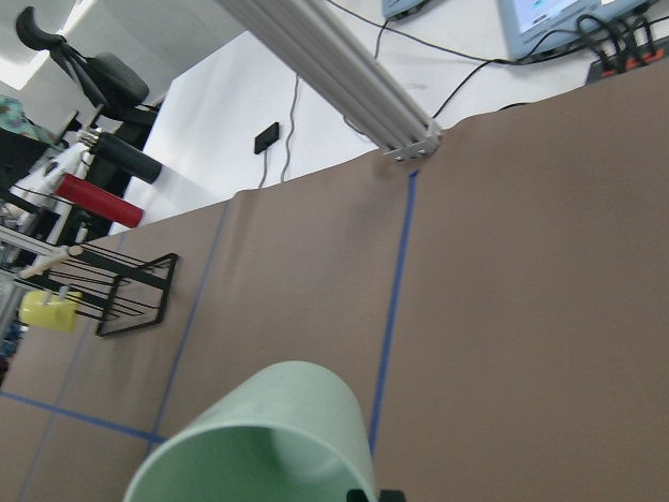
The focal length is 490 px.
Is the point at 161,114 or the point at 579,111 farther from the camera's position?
the point at 161,114

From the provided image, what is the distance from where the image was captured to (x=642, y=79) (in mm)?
441

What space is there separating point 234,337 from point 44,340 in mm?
759

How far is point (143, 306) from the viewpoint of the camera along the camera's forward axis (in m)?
0.920

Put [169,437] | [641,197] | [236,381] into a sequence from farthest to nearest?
[169,437] > [236,381] > [641,197]

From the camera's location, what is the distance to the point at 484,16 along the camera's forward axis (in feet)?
2.539

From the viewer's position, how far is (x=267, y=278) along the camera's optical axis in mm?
701

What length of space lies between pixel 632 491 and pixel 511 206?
10.05 inches

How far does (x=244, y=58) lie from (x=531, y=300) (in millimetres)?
1176

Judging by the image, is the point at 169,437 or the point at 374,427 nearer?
the point at 374,427

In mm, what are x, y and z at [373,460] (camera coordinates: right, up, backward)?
(37, -201, -474)

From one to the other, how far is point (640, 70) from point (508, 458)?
360 millimetres

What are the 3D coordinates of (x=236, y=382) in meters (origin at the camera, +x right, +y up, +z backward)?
(-0.130, -0.174, -0.656)

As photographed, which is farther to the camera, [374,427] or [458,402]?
[374,427]

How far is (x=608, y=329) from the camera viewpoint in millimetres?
383

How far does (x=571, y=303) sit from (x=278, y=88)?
3.019 ft

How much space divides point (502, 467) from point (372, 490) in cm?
29.9

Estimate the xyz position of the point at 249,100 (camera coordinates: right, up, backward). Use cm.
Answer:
(-21.3, 37.7, -123.6)

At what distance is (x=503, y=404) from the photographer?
1.356ft

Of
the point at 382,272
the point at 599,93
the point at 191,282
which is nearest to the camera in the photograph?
the point at 599,93

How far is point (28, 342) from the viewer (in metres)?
1.275

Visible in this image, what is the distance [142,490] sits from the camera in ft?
0.524

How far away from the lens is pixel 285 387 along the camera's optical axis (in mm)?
178
